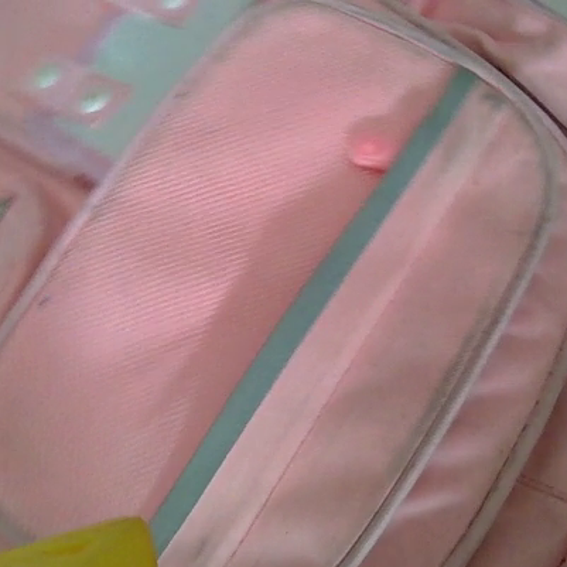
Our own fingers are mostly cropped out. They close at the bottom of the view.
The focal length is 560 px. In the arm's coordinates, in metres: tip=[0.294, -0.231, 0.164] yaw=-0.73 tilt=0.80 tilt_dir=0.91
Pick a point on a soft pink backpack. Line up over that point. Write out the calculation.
Soft pink backpack: pixel (359, 324)
Where the gripper would land: (392, 543)
Error right in the image ≈ -0.008 m
Error up in the image ≈ 0.066 m
Image right, in the arm's axes = (cos(yaw), sin(yaw)) = (cos(-0.73), sin(-0.73)) = (0.745, -0.667)
Image up, in the arm's axes = (-sin(yaw), cos(yaw)) = (0.667, 0.745)
Move = error right × image right + error up × image up = -0.008 × (0.745, -0.667) + 0.066 × (0.667, 0.745) = (0.038, 0.055) m
Goal = tip + move = (0.294, -0.231) + (0.038, 0.055) = (0.332, -0.176) m
Distance to move = √(0.038² + 0.055²) = 0.067 m
Lined up before moving (within 0.02 m)? 0.067 ≥ 0.02, so no
